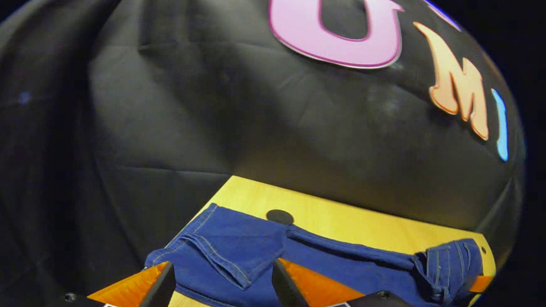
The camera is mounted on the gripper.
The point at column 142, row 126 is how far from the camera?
Around 0.403 metres
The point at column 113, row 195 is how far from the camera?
Around 0.421 metres
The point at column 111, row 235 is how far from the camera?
Around 0.412 metres
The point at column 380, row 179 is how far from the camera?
Around 0.431 metres
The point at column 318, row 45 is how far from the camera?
Around 0.350 metres
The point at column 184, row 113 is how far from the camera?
Around 0.415 metres
